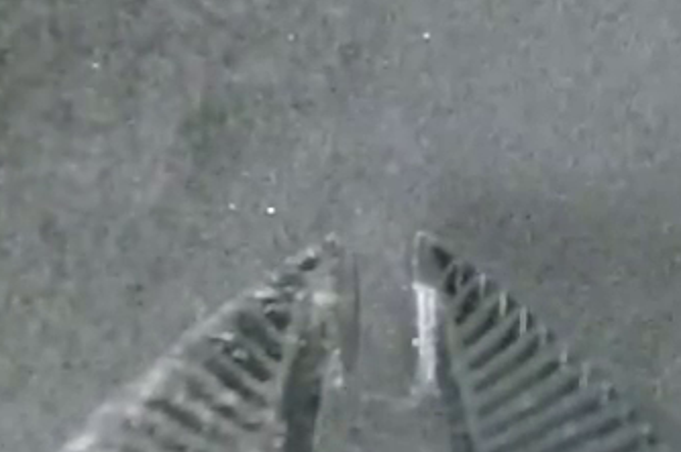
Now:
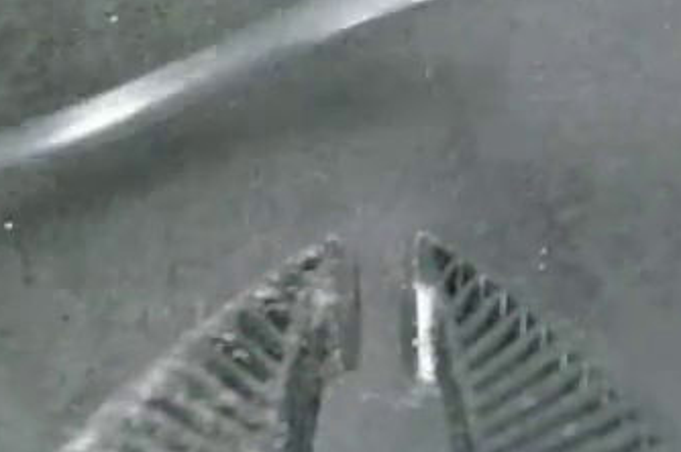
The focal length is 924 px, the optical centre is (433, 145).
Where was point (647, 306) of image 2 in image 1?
out of view
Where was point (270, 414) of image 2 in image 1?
on the gripper
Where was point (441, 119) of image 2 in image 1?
out of view
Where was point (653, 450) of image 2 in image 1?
on the gripper
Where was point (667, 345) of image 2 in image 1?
out of view
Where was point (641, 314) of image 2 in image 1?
out of view
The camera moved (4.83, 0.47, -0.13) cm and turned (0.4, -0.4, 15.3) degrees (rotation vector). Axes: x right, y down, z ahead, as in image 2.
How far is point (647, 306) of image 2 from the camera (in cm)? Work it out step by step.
Same point in image 1: out of view, so can't triangulate
Depth by eye ≈ 17.7 cm
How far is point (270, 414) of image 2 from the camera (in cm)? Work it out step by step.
Same point in image 1: it moves with the camera, so can't triangulate
Depth by eye ≈ 9.4 cm
